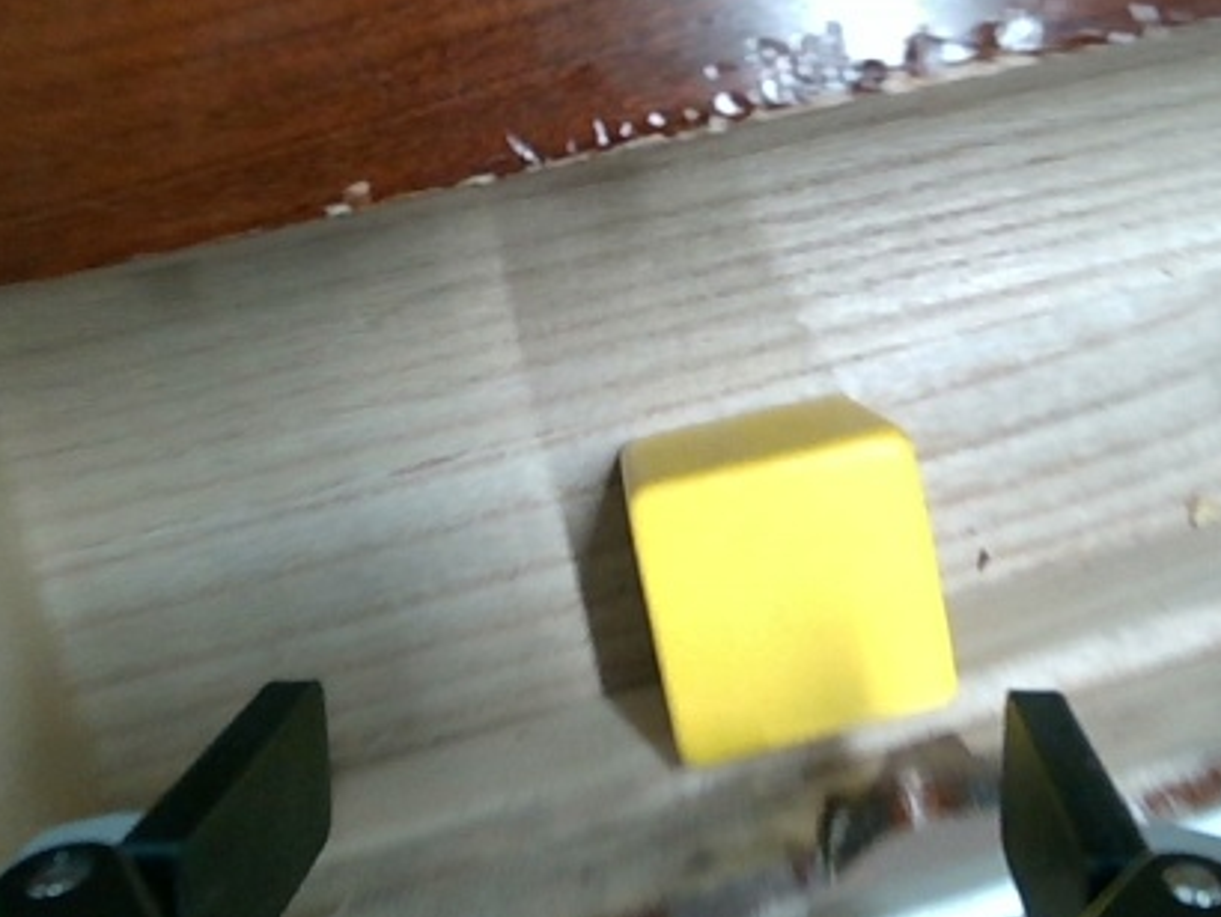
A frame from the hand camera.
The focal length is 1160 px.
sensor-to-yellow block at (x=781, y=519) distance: 19.4 centimetres
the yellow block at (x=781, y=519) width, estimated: 4.9 centimetres
